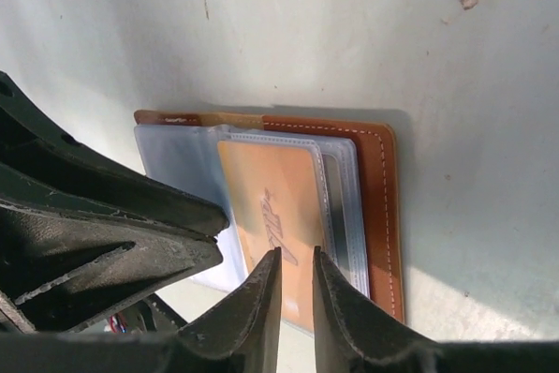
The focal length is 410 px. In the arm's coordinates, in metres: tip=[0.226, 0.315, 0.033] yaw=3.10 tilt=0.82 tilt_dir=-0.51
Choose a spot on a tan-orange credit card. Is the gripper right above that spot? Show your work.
Tan-orange credit card: pixel (271, 175)
Going straight down, the gripper lands at: (320, 242)
Offset right in the picture ≈ -0.026 m
Offset up in the picture ≈ 0.020 m
Picture right, in the arm's axes = (cos(yaw), sin(yaw)) = (cos(3.10), sin(3.10)) = (-0.999, 0.042)
Picture up, in the arm's axes = (-sin(yaw), cos(yaw)) = (-0.042, -0.999)
Move = offset right × picture right + offset up × picture up = -0.026 × (-0.999, 0.042) + 0.020 × (-0.042, -0.999) = (0.025, -0.021) m
Target = tip + move = (0.226, 0.315) + (0.025, -0.021) = (0.251, 0.294) m
Distance to move = √(0.025² + (-0.021)²) = 0.033 m
Lined up (within 0.02 m)? 0.033 ≥ 0.02, so no
